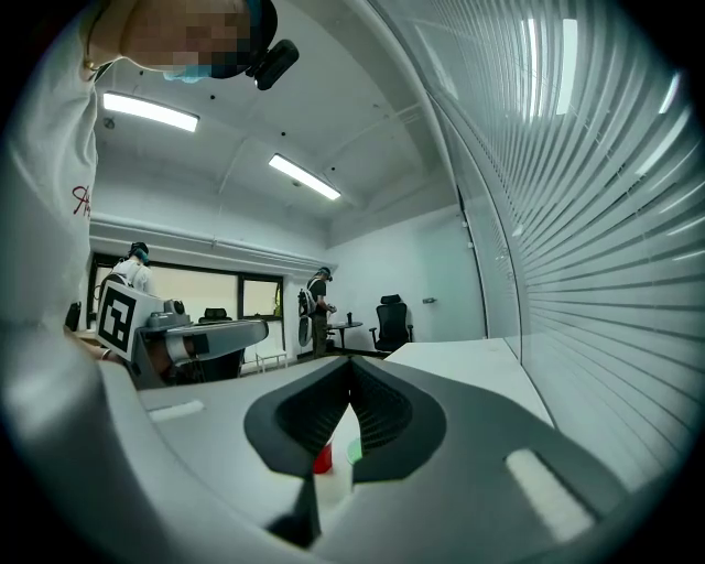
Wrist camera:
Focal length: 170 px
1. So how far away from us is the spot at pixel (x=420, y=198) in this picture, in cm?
It's about 288.0 cm away.
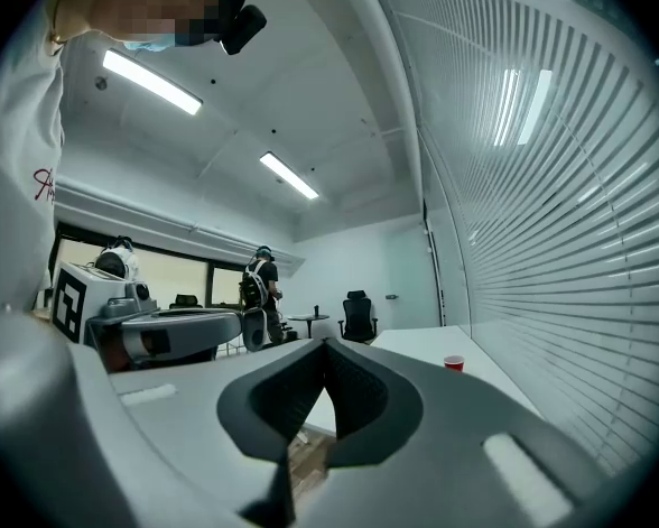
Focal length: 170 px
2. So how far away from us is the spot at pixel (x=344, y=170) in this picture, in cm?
It's about 314.0 cm away.
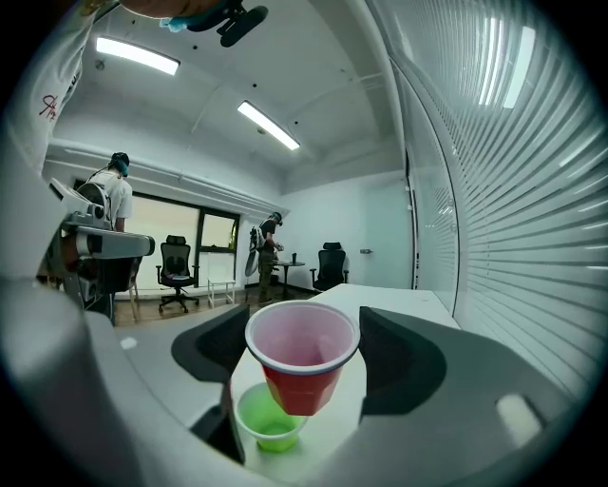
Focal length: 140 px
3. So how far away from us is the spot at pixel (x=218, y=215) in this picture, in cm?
It's about 311.2 cm away.
